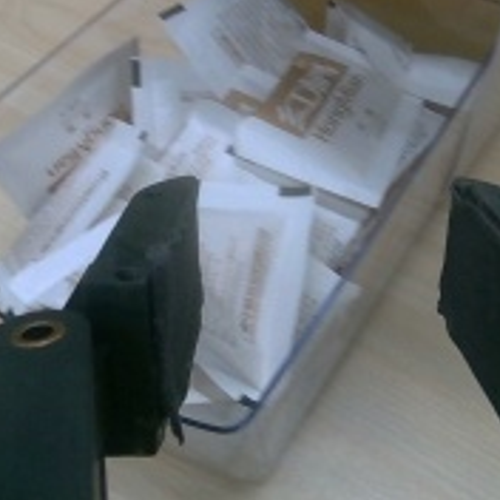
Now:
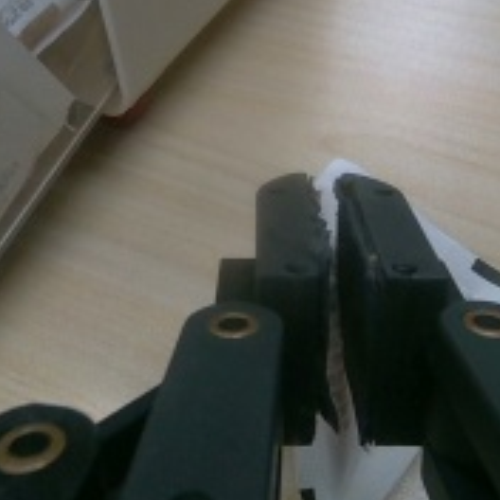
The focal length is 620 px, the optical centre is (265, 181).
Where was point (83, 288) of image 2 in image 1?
[409, 312]
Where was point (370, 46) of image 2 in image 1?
out of view
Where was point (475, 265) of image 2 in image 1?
out of view
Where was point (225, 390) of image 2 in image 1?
on the gripper
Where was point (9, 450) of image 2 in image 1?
on the gripper
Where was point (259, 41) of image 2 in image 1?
out of view
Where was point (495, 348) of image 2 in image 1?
on the gripper
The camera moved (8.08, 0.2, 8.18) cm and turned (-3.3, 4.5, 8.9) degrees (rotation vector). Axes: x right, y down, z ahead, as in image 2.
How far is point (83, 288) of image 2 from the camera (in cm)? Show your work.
Same point in image 1: (409, 312)
Lens distortion: small
Corrected for the turn = (409, 312) rotated by (3.3, -4.5, -8.9) degrees = (373, 254)
Shift in x = 373 - 83 = 290 px
Pixels from centre = 373 - 265 = 108 px
Depth = (focal length * move right - pixels from centre * move ahead) / shift = (620 * 8.08 - 108 * 8.18) / 290 = (5009.6 - 883.44) / 290 = 4126.16 / 290 = 14.2 cm
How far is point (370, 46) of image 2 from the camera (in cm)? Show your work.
Same point in image 1: out of view, so can't triangulate
Depth: about 19.9 cm
